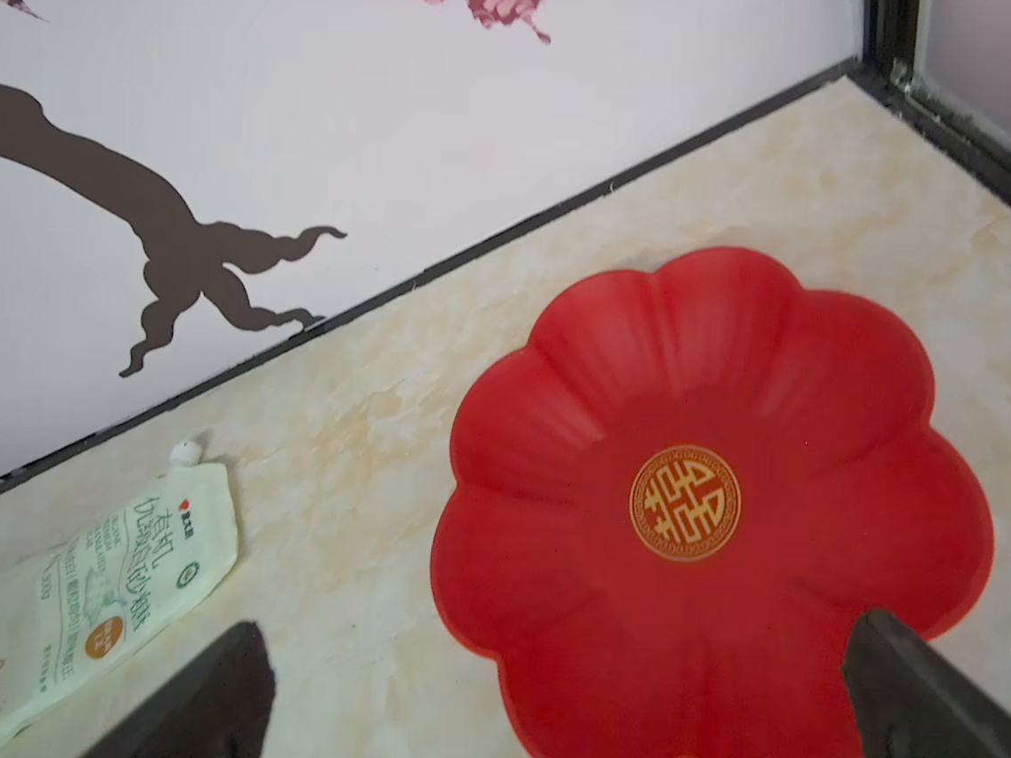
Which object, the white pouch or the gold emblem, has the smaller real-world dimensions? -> the gold emblem
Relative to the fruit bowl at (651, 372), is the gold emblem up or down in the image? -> down
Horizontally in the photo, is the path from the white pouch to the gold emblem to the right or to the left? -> right
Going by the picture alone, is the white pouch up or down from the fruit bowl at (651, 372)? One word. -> down
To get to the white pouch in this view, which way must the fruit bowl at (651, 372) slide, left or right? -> left
